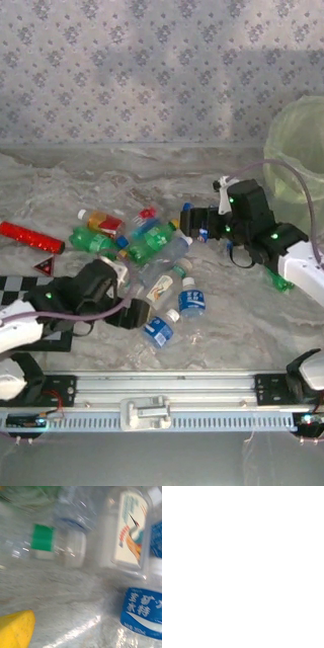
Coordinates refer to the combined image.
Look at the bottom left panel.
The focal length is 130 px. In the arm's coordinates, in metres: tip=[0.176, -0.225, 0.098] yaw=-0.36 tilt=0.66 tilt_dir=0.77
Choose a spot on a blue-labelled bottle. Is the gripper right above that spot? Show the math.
Blue-labelled bottle: at (147, 612)
Where the gripper would land: (80, 603)
Error right in the image ≈ 0.061 m
Error up in the image ≈ -0.005 m
Image right, in the arm's axes = (cos(yaw), sin(yaw)) = (cos(-0.36), sin(-0.36)) = (0.936, -0.352)
Image up, in the arm's axes = (-sin(yaw), cos(yaw)) = (0.352, 0.936)
Move = error right · image right + error up · image up = 0.061 · (0.936, -0.352) + (-0.005) · (0.352, 0.936) = (0.055, -0.026) m
Goal = tip + move = (0.176, -0.225) + (0.055, -0.026) = (0.231, -0.251) m
Distance to move = √(0.055² + (-0.026)²) = 0.061 m
Lined up (within 0.02 m)? 0.061 ≥ 0.02, so no
